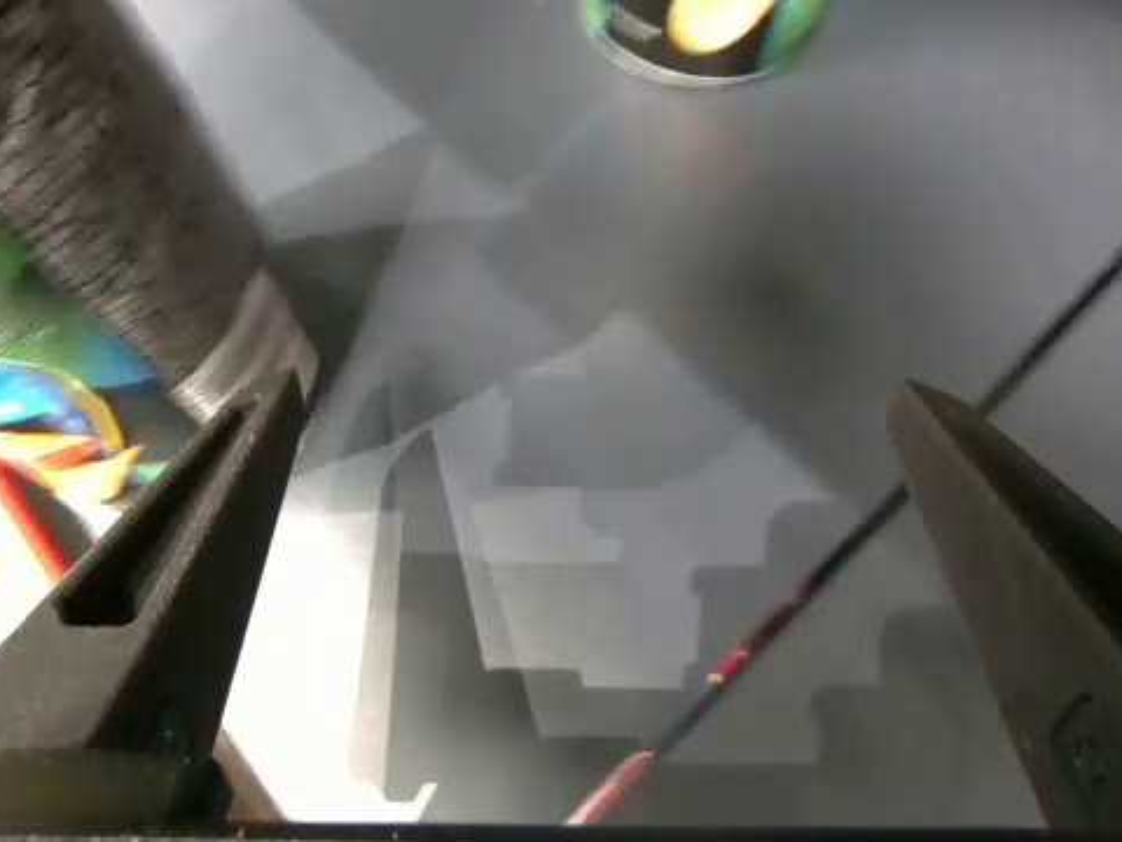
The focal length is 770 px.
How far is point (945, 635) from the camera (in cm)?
15.9
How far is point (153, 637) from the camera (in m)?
0.073
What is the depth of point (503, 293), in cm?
19.3
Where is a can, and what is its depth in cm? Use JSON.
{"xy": [686, 43], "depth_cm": 20.5}
